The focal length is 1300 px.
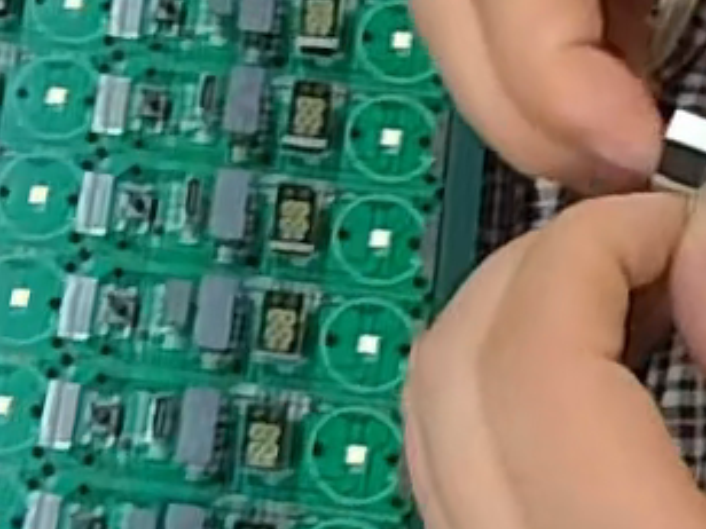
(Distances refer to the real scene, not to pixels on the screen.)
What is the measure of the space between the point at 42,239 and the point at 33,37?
0.044 metres

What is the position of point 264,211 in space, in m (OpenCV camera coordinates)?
(-0.018, -0.011, 0.261)

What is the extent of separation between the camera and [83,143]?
0.855 feet

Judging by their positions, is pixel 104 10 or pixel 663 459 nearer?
pixel 663 459

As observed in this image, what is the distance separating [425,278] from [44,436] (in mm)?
81

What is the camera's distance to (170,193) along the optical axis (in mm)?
259

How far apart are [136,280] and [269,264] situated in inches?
1.05

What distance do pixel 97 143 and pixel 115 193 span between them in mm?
12

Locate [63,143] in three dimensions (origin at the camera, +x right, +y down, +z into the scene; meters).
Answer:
(-0.059, -0.025, 0.260)

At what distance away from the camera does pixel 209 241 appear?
25.8 centimetres

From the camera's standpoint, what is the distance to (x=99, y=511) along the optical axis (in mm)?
243

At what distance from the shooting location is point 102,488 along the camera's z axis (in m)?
0.244

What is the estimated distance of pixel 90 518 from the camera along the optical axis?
242 millimetres

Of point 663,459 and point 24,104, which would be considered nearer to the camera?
point 663,459

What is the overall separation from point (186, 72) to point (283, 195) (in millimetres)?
33

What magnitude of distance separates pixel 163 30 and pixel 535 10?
10.5 centimetres

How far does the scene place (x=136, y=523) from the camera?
0.796 feet

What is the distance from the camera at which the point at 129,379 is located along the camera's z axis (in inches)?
9.81

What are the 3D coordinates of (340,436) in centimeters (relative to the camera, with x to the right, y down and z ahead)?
(-0.3, 3.3, 25.1)

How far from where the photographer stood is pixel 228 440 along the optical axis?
24.8cm
